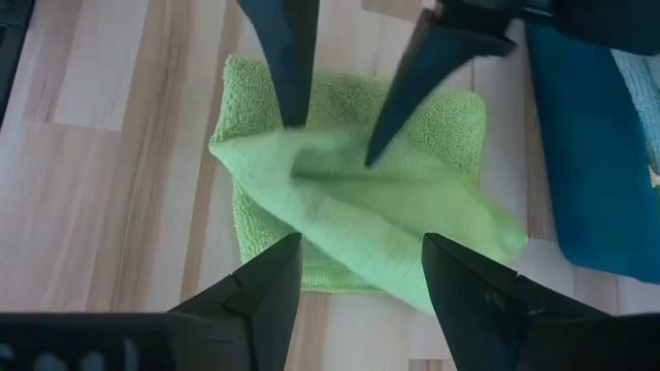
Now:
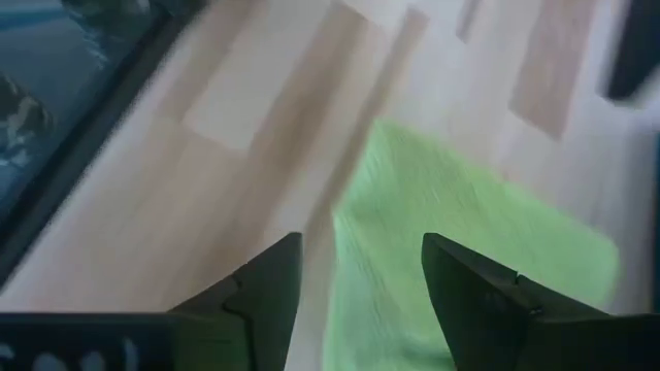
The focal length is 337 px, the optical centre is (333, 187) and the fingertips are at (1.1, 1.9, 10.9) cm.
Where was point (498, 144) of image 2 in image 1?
[360, 44]
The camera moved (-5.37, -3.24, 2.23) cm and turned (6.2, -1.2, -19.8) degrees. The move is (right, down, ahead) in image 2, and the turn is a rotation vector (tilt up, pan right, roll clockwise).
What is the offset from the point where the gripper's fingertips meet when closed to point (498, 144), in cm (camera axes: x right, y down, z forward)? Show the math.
In image 1: (360, 44)
Lens distortion: small
With the camera's turn undone = (360, 44) rotated by (-6.2, 1.2, 19.8) degrees = (405, 102)
Parallax in x = 405 - 498 = -93 px
Pixels from centre = 405 - 333 = 72 px
Depth = (focal length * move right - pixels from centre * move ahead) / parallax = (337 * (-5.37) - 72 * 2.23) / (-93) = (-1809.69 - 160.56) / (-93) = -1970.25 / (-93) = 21.2 cm
Right of the camera = (x - centre x) * depth / focal length = (498 - 333) * 21.2 / 337 = 10.4 cm
Down from the camera = (y - centre y) * depth / focal length = (144 - 187) * 21.2 / 337 = -2.7 cm
Offset = (right, down, depth) - fingertips = (10.4, -2.7, 21.2) - (1.1, 1.9, 10.9) = (9.3, -4.6, 10.3) cm
Between the fingers? no
